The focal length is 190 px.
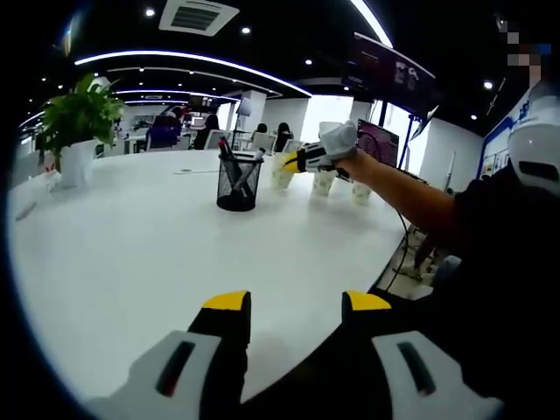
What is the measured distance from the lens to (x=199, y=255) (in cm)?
20.5

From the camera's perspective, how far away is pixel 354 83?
757 mm

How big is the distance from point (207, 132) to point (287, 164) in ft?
8.247

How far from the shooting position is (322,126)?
346 mm

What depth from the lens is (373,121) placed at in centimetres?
402.4

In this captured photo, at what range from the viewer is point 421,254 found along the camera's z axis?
4.674 ft

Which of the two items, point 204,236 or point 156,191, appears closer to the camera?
point 204,236

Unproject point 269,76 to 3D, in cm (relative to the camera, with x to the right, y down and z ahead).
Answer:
(-59.0, -372.8, 404.0)

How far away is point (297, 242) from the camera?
284mm

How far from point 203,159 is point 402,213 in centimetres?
79.0

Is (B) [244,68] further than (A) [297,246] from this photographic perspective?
Yes

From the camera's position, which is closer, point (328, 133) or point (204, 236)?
point (204, 236)

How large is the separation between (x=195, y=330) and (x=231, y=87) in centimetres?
753.6

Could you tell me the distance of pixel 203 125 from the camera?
2933 mm

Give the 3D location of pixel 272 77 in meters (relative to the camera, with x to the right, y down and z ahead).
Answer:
(-0.522, -3.727, 4.086)

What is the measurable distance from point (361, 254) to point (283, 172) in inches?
11.15

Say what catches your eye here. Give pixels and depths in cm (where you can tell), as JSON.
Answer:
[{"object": "potted plant", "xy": [77, 129]}, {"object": "round white table", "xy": [149, 236], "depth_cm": 20.4}, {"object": "cup", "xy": [281, 173], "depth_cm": 47.2}, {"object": "black mesh pen holder", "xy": [238, 185]}]

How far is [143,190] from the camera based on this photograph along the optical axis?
336mm
